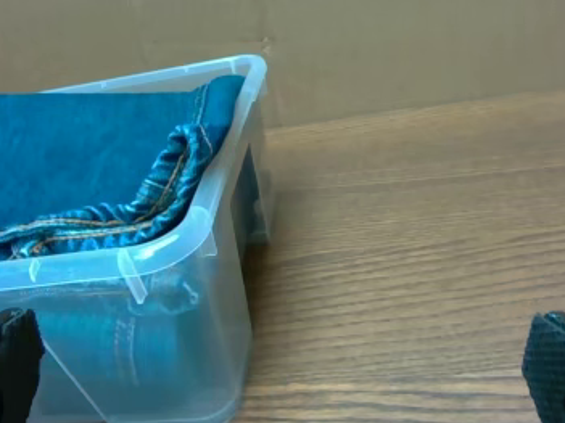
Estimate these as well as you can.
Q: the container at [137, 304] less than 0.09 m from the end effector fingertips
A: No.
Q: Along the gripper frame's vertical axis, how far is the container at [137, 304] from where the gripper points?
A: 0.092 m down.
